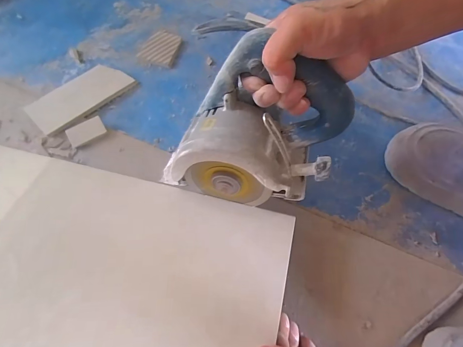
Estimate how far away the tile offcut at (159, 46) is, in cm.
52.4
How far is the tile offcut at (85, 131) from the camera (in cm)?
44.1
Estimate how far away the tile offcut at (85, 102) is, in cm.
47.4
